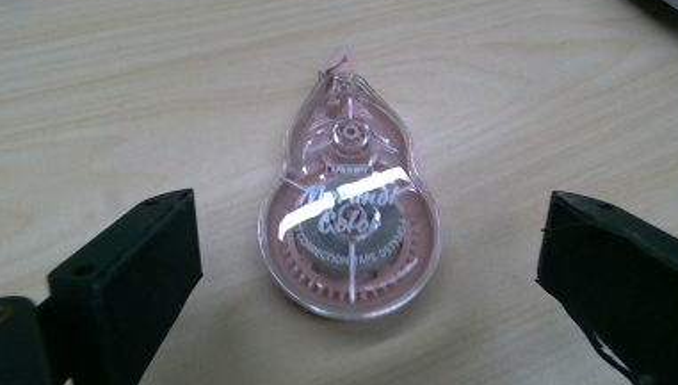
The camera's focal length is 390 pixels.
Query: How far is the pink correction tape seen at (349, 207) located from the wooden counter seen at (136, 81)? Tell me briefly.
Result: I get 102 millimetres.
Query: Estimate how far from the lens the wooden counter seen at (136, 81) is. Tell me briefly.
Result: Roughly 147 millimetres from the viewpoint.
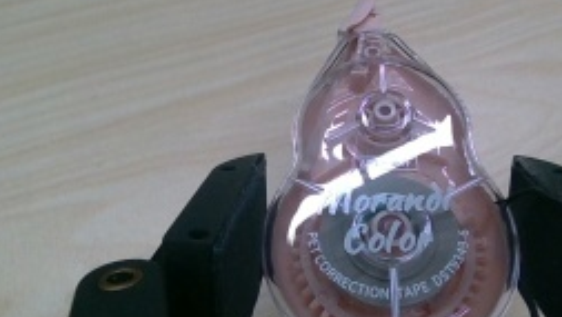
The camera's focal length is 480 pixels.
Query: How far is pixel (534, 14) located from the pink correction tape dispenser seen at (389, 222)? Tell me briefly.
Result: I get 163 millimetres.
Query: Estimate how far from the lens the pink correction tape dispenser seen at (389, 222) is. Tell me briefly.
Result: Roughly 77 millimetres from the viewpoint.
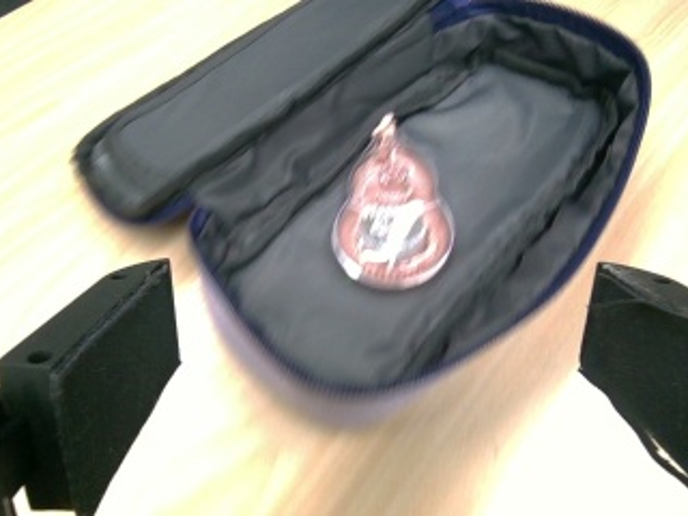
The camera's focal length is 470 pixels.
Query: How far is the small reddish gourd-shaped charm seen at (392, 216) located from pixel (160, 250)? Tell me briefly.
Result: I get 115 millimetres.
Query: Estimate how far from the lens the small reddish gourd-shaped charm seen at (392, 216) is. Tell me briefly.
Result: Roughly 218 millimetres from the viewpoint.
